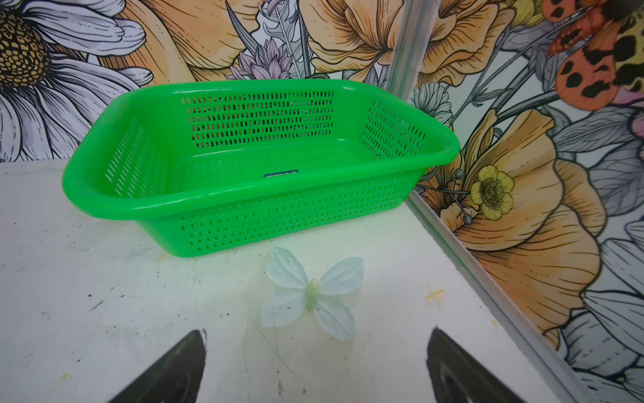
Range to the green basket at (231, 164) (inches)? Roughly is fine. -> The green basket at (231, 164) has a depth from the camera of 14 inches.
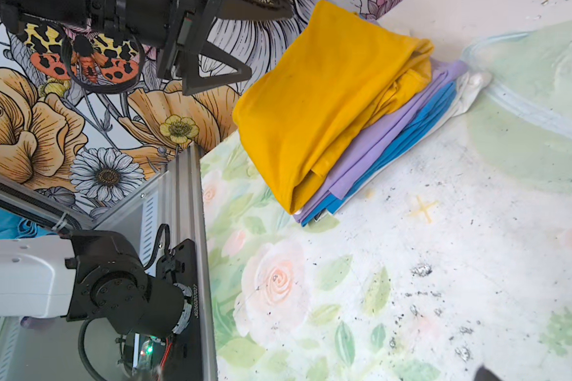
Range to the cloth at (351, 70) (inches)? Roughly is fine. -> The cloth at (351, 70) has a depth from the camera of 14 inches.
